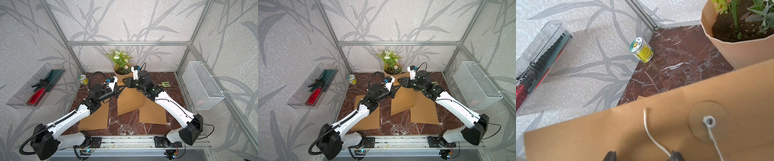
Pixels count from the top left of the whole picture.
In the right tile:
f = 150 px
Relative to the spot at pixel (753, 26), how far back does the spot at pixel (553, 48) sit, in m?
0.174 meters
Checking: how far is the spot at pixel (560, 21) from my camera right now, in m?
0.568 meters
Please determine how far apart the spot at pixel (704, 92) and the spot at pixel (547, 36) are. Give it in m.
0.579 meters
